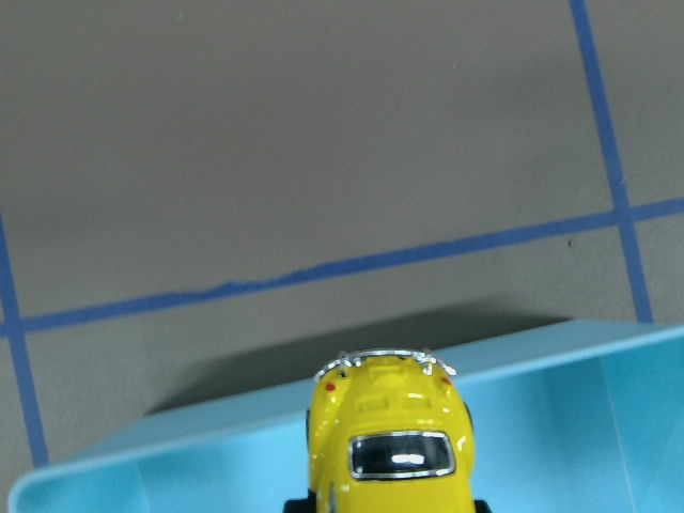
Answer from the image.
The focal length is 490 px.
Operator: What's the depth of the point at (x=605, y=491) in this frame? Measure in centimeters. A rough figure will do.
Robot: Roughly 31 cm from the viewpoint.
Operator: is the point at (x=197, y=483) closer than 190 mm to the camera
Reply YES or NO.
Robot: NO
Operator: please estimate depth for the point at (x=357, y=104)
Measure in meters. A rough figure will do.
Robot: I'd say 0.31 m.
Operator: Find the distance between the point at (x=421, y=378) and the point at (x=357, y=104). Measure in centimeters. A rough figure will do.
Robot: Just about 22 cm.
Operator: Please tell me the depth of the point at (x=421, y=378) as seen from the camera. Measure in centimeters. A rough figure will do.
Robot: Around 14 cm.
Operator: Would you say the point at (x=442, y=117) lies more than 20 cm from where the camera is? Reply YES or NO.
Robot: YES
